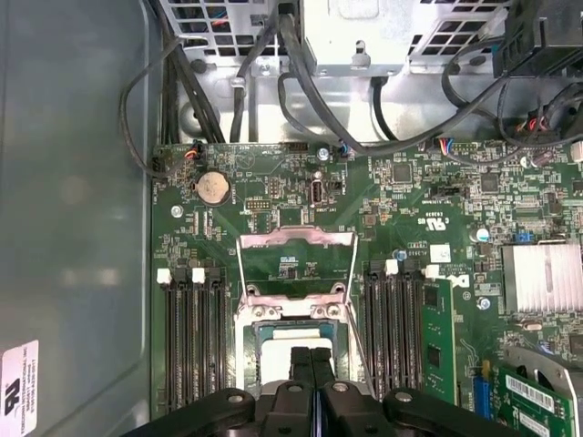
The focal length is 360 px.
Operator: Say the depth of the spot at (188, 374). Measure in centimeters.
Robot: Approximately 22.1 centimeters.
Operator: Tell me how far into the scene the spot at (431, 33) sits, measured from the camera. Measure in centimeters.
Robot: Approximately 22.5 centimeters.
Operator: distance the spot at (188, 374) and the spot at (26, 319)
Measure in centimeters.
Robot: Approximately 12.2 centimeters.
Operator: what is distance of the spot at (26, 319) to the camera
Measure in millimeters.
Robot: Approximately 119 millimeters.
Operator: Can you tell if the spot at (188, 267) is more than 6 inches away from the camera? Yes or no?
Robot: Yes.
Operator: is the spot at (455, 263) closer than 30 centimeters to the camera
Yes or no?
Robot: Yes.
